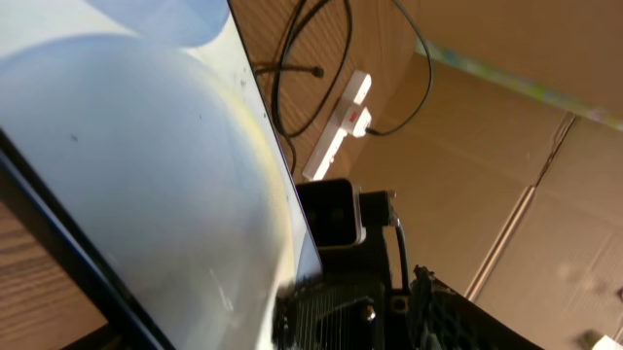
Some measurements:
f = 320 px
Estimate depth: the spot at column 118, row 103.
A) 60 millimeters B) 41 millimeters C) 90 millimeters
A
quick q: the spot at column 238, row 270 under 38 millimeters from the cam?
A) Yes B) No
B
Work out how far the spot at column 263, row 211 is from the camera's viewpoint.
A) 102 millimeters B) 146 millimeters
A
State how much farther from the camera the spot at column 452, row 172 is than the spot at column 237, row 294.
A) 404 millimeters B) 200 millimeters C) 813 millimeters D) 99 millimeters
C
